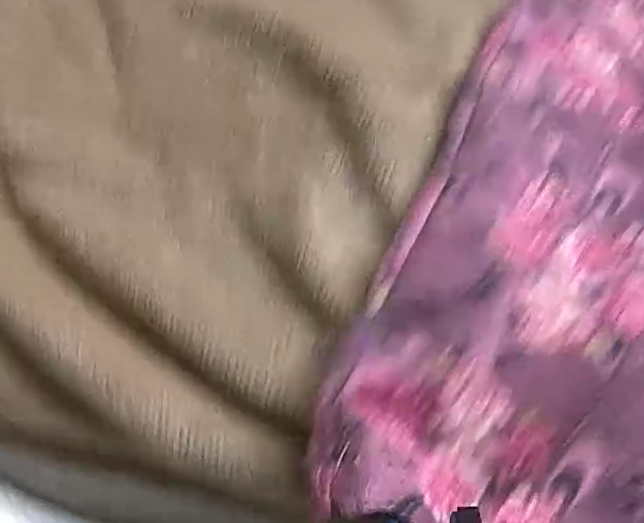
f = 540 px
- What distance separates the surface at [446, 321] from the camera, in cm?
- I'd estimate 16cm.
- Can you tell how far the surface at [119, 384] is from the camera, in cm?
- Roughly 16cm.
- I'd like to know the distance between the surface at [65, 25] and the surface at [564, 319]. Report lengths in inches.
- Roughly 9in.
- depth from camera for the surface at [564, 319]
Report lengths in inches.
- About 6in.
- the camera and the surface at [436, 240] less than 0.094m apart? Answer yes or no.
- no
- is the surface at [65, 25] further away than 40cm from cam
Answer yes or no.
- no
